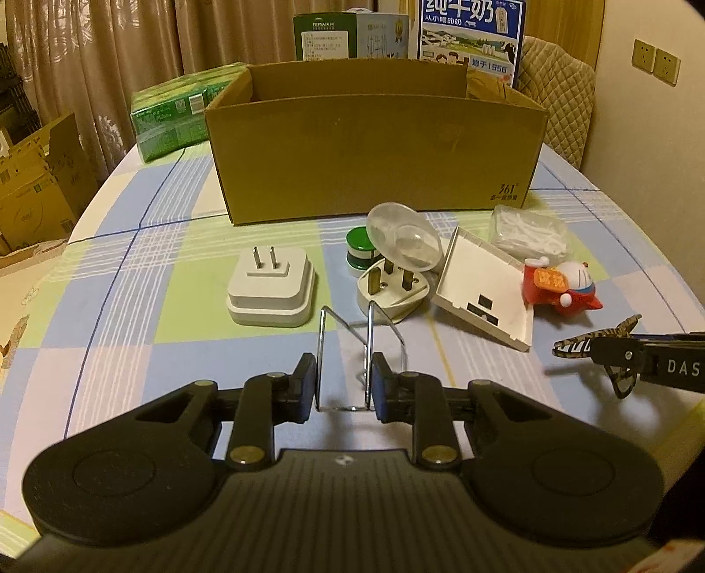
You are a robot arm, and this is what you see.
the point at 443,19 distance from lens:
50.2 cm
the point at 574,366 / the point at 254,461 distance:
24.8 cm
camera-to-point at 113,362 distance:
21.1 cm
